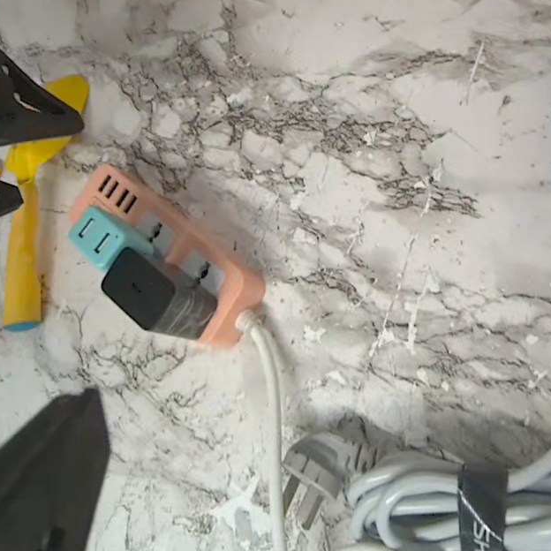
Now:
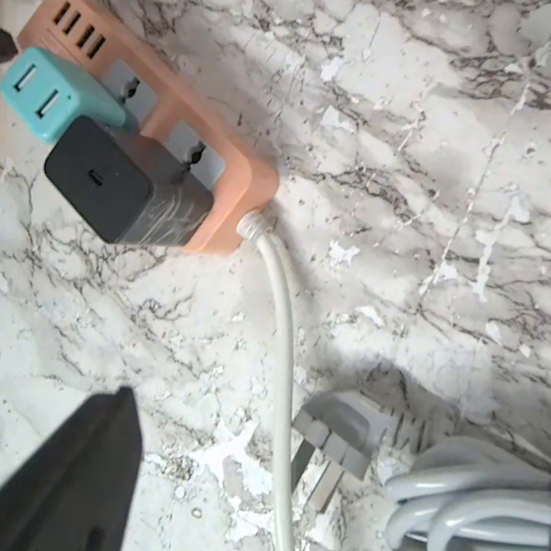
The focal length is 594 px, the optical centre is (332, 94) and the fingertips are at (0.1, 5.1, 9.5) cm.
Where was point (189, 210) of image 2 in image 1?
[200, 308]
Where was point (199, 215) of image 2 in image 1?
[207, 313]
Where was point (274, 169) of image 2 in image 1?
[261, 279]
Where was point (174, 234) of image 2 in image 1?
[190, 327]
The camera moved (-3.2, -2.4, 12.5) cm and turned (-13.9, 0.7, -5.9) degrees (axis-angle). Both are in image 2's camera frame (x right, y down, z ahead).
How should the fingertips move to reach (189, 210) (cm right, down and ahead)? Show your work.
Match in image 1: (200, 308)
Lens distortion: small, but non-square pixels can throw off triangulation
Depth ≈ 25.0 cm
Right of the camera ≈ -6.1 cm
Down from the camera ≈ 4.6 cm
From the fingertips = (right, down, depth) − fingertips = (-6.1, 4.6, 25.0) − (0.1, 5.1, 9.5) = (-6.2, -0.5, 15.5) cm
Is that point where the fingertips would close? no
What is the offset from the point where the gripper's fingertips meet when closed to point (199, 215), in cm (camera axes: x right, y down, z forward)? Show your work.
Match in image 1: (207, 313)
Lens distortion: small, but non-square pixels can throw off triangulation
Depth ≈ 25.8 cm
Right of the camera ≈ -5.8 cm
Down from the camera ≈ 4.9 cm
From the fingertips = (right, down, depth) − fingertips = (-5.8, 4.9, 25.8) − (0.1, 5.1, 9.5) = (-5.9, -0.2, 16.3) cm
Is that point where the fingertips would close? no
